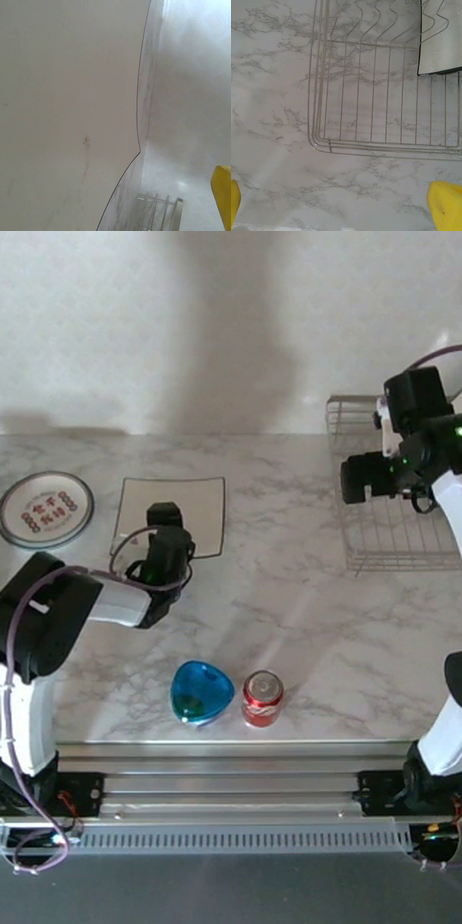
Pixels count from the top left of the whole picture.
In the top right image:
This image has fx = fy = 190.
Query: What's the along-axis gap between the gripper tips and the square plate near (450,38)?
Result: The square plate near (450,38) is 0.272 m ahead.
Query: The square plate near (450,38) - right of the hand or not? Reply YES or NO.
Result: YES
